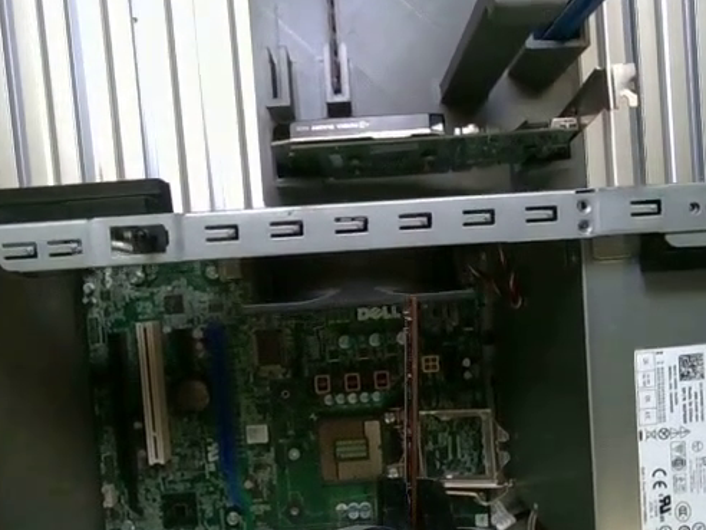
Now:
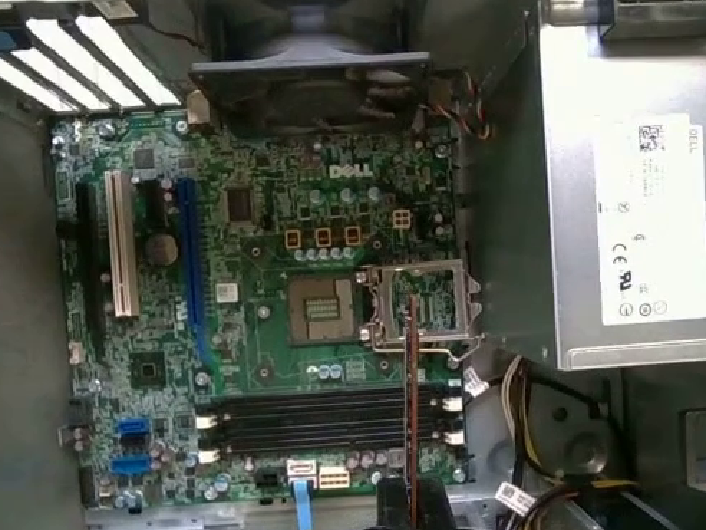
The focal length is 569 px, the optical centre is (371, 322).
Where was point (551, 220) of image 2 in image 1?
[593, 448]
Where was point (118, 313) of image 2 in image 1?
[151, 461]
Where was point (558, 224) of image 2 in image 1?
[600, 452]
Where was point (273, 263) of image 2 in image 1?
[303, 405]
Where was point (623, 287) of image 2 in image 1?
[662, 510]
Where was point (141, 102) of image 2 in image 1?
hidden
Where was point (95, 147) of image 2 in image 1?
[125, 292]
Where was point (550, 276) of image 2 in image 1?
[591, 499]
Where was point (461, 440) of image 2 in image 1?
out of view
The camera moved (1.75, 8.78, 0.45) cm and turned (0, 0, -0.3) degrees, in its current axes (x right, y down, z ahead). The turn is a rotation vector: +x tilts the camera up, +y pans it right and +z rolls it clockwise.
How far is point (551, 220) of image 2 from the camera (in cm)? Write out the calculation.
Same point in image 1: (593, 448)
Lens distortion: small
With the camera's turn undone = (593, 448) rotated by (0, 0, 0.3) degrees = (592, 449)
Disparity in y = 449 - 220 = 229 px
Pixels from centre = 449 - 322 = 127 px
Depth = (focal length * move down - pixels from centre * move ahead) / disparity = (569 * 8.78 - 127 * 0.45) / 229 = (4995.82 - 57.15) / 229 = 4938.67 / 229 = 21.6 cm
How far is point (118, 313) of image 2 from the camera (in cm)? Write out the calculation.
Same point in image 1: (151, 461)
Lens distortion: small
With the camera's turn undone = (151, 461) rotated by (0, 0, 0.3) degrees = (150, 460)
Disparity in y = 460 - 313 = 147 px
Pixels from centre = 460 - 322 = 138 px
Depth = (focal length * move down - pixels from centre * move ahead) / disparity = (569 * 8.78 - 138 * 0.45) / 147 = (4995.82 - 62.1) / 147 = 4933.72 / 147 = 33.6 cm
